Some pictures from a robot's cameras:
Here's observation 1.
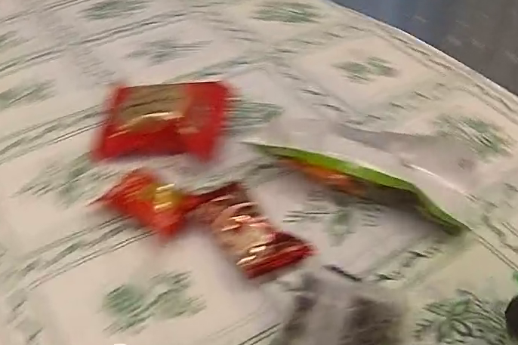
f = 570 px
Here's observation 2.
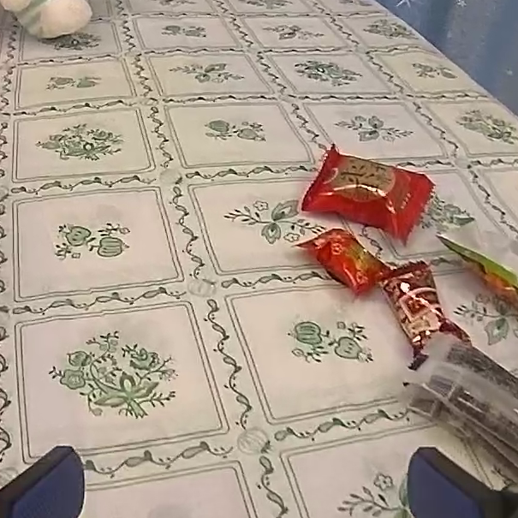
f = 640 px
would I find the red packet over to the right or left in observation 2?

right

